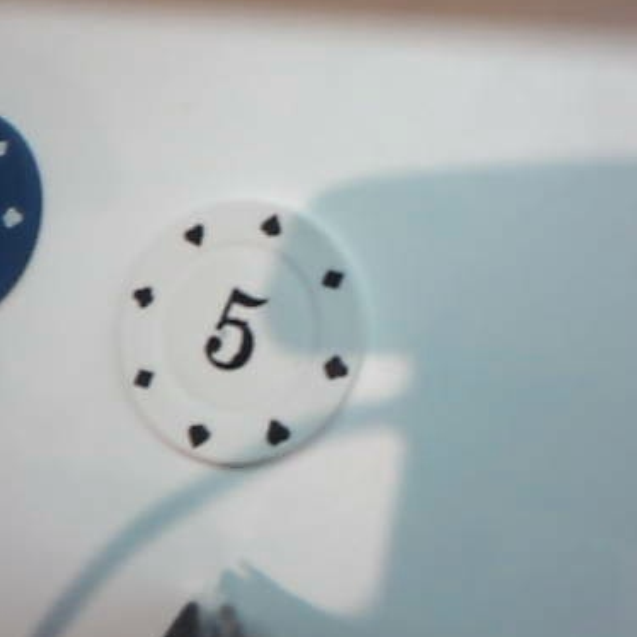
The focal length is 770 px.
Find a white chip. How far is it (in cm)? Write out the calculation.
Location: (242, 332)
Edges: (242, 203), (242, 464)
Apparent size = 464 - 203 = 261 px
True size ≈ 3.9 cm
Depth = focal length × true size / apparent size = 770 × 3.9 / 261 = 11.5 cm
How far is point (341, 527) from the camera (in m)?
0.107
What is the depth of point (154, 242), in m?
0.121
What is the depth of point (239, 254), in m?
0.116
